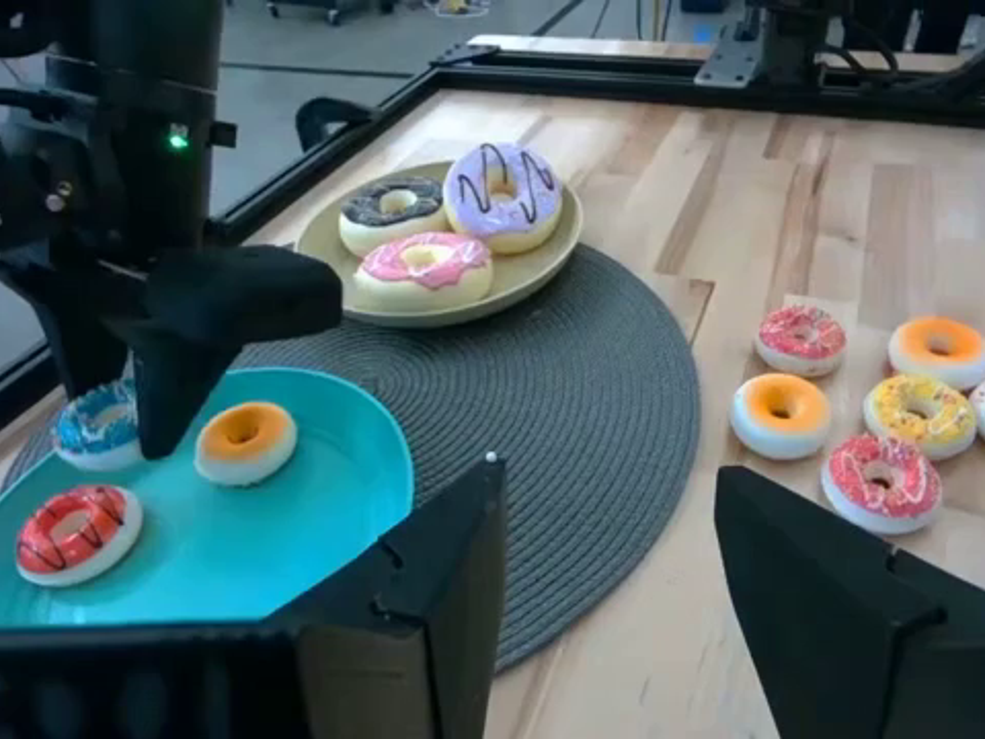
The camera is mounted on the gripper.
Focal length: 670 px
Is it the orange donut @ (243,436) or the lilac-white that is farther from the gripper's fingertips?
the lilac-white
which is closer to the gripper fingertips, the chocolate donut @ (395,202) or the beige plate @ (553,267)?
the beige plate
